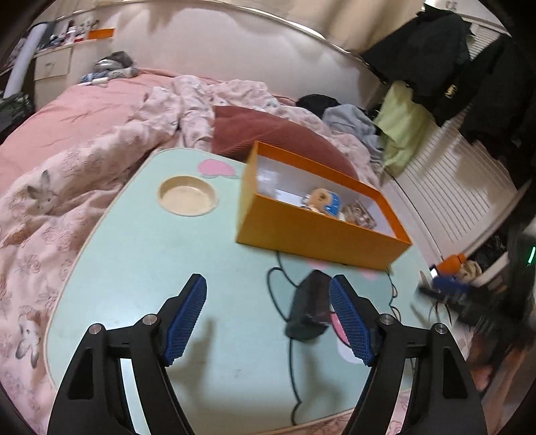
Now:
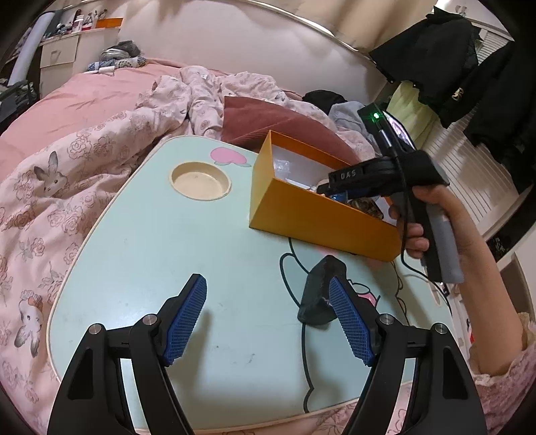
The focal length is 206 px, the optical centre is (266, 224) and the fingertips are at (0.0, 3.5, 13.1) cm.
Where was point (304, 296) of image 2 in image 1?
[291, 310]
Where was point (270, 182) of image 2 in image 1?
[252, 198]
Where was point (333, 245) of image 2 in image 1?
[323, 257]
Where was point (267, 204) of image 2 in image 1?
[253, 219]
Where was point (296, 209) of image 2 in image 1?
[283, 224]
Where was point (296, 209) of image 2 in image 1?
[282, 223]
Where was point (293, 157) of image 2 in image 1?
[282, 168]
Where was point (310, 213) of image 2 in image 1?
[297, 227]
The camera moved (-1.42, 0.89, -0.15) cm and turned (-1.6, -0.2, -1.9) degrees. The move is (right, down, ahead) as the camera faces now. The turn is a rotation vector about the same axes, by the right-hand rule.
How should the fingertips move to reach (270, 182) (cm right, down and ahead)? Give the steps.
Same point in image 1: (252, 198)
Lens distortion: small
Corrected for the turn = (252, 198) rotated by (1.6, 0.2, 1.9) degrees = (254, 192)
Parallax in x = 254 − 270 = -16 px
Pixels from centre = 254 − 266 = -12 px
Depth = (focal length × move right − pixels from centre × move ahead) / parallax = (206 × (-1.42) − (-12) × (-0.15)) / (-16) = (-292.52 − 1.8) / (-16) = -294.32 / (-16) = 18.4 cm
Right of the camera = (x − centre x) × depth / focal length = (270 − 266) × 18.4 / 206 = 0.4 cm
Down from the camera = (y − centre y) × depth / focal length = (182 − 224) × 18.4 / 206 = -3.8 cm
Offset = (right, down, depth) − fingertips = (0.4, -3.8, 18.4) − (0.0, 3.5, 13.1) = (0.4, -7.3, 5.3) cm
Between the fingers? no
